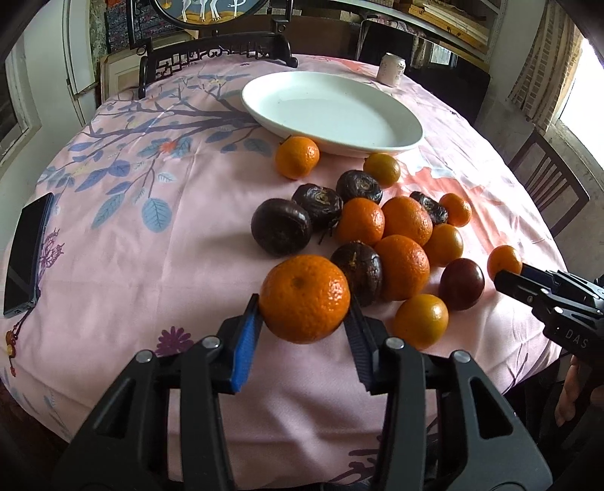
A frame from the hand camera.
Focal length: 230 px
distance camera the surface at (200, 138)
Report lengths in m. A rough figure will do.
About 0.24 m.

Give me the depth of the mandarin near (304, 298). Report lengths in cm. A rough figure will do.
About 9 cm.

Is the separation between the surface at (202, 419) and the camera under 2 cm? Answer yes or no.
No.

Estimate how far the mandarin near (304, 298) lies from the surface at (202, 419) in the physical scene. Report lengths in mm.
About 63 mm.

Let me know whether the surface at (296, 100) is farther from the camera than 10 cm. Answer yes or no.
Yes.

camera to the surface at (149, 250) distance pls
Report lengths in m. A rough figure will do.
About 0.15 m.

